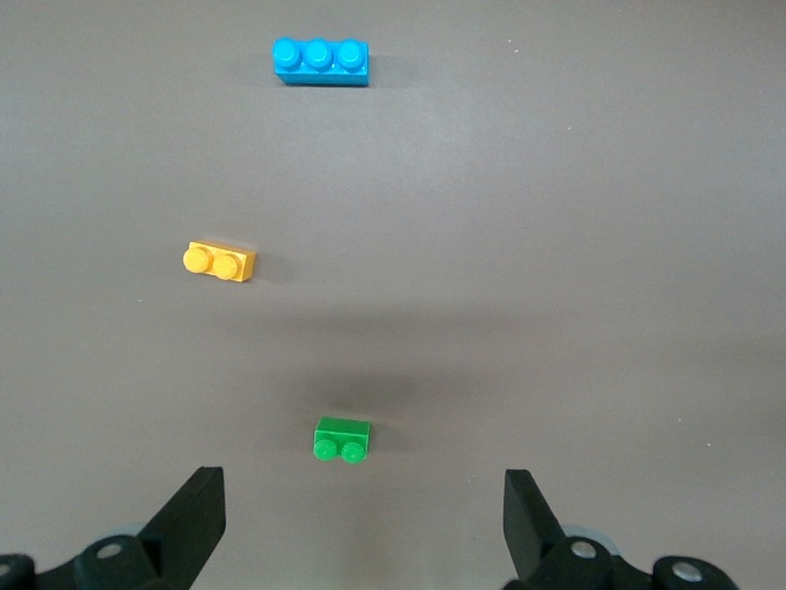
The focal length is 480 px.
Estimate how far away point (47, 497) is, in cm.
61.3
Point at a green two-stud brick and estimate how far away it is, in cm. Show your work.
Position in the image: (342, 439)
Edge pixels: (313, 437), (368, 443)
Apparent size = √((368 - 313)² + (443 - 437)²) = 55 px
True size ≈ 6.4 cm
Depth = focal length × true size / apparent size = 480 × 6.4 / 55 = 55.9 cm
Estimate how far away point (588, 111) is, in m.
0.522
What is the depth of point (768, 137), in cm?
52.9
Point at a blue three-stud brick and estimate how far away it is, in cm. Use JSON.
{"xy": [321, 62], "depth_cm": 46.9}
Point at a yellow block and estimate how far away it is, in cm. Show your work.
Position in the image: (220, 262)
Edge pixels: (183, 254), (253, 268)
Apparent size = √((253 - 183)² + (268 - 254)²) = 71 px
True size ≈ 7.4 cm
Depth = focal length × true size / apparent size = 480 × 7.4 / 71 = 50.0 cm
